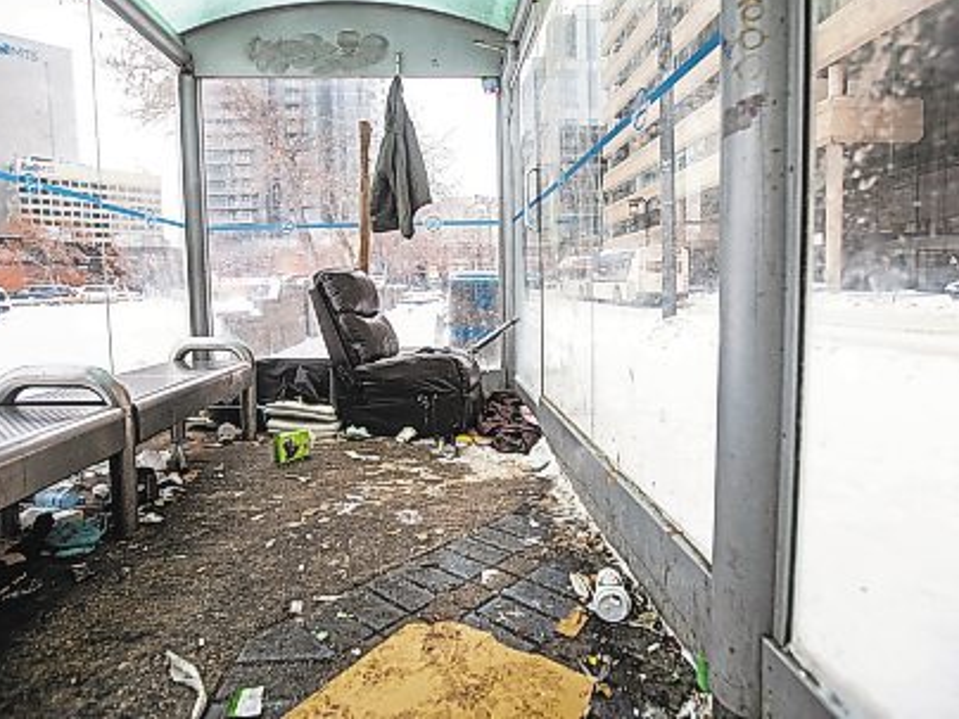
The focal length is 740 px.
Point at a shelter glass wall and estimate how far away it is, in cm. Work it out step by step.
Position in the image: (319, 210)
Edge pixels: (205, 176), (497, 243)
Size in pixels = √((497 - 205)² + (243 - 176)²) = 300 px
True size ≈ 189.2 cm
Depth = focal length × true size / size in pixels = 740 × 189.2 / 300 = 466.7 cm
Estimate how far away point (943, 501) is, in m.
1.103
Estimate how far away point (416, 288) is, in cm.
481.4
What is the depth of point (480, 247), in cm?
479.2
